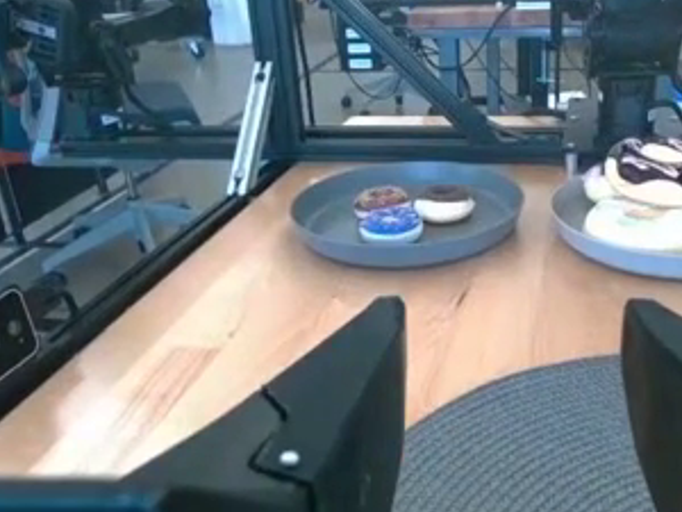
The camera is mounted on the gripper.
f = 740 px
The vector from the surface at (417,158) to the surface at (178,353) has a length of 382 mm.
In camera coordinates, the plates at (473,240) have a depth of 531 mm.
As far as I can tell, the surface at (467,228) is 581 mm from the camera.
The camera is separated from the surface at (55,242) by 2795 mm.
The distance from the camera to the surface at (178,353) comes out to 461 mm.
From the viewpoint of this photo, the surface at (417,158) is 760 mm away.
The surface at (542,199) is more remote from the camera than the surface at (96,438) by 235 mm.
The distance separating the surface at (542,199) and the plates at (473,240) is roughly 132 mm.
